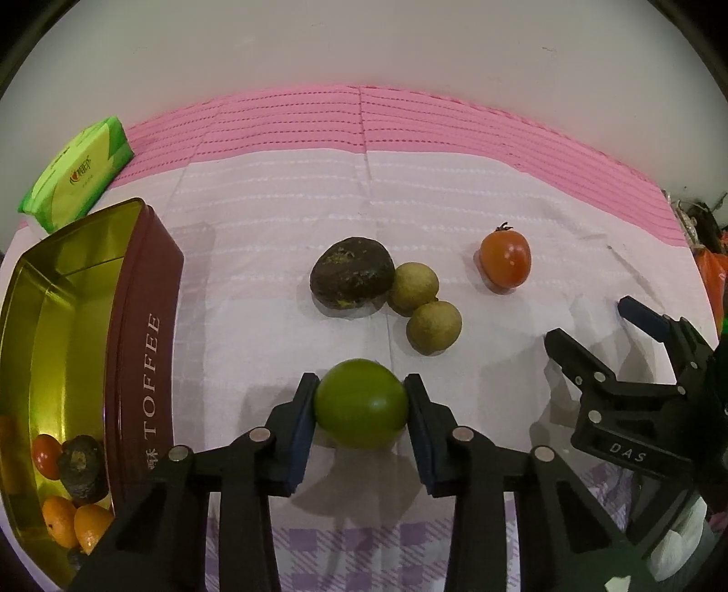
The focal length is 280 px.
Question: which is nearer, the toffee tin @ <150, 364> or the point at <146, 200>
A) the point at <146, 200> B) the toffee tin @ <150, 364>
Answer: B

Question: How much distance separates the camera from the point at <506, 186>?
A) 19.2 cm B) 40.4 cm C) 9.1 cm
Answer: A

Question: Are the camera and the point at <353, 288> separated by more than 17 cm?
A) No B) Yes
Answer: A

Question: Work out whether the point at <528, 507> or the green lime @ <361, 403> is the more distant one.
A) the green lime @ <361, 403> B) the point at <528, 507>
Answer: A

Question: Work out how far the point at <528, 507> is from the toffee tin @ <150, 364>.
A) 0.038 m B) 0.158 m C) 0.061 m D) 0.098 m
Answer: B

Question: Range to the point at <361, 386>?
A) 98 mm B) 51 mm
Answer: A

